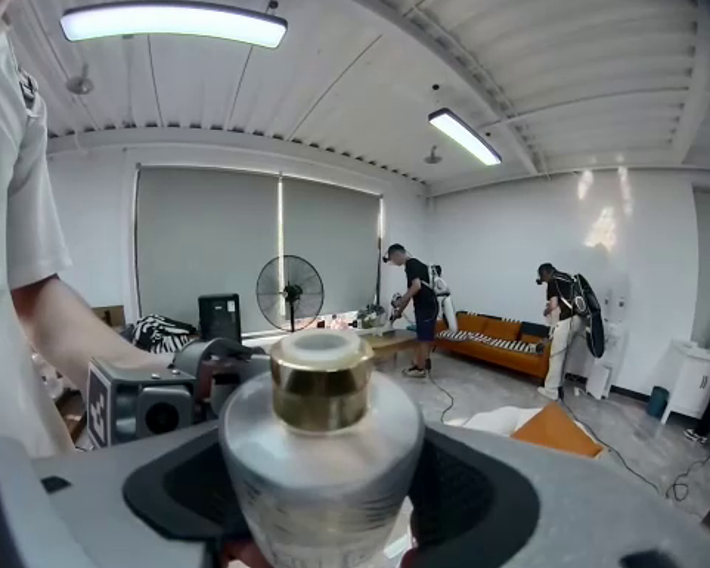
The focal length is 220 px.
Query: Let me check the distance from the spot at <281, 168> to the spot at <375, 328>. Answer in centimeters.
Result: 254.4 cm
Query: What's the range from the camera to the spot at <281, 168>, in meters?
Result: 2.824 m
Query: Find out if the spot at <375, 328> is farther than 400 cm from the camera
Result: no
